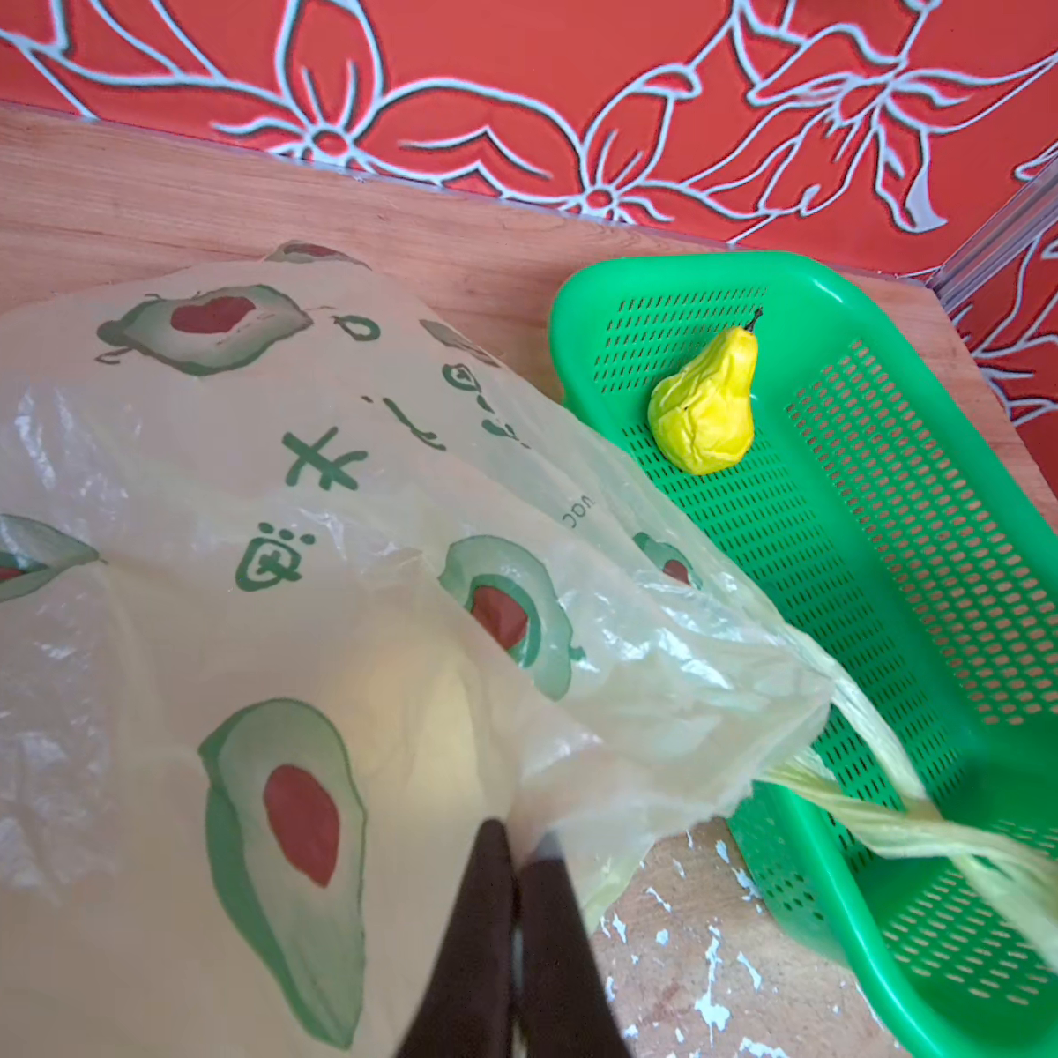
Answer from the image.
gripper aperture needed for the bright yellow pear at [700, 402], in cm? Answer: My estimate is 6 cm.
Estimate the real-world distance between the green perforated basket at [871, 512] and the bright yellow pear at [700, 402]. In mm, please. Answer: approx 157 mm
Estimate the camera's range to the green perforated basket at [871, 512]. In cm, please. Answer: I'd estimate 42 cm.
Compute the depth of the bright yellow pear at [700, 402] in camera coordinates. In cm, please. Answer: 37 cm, roughly.
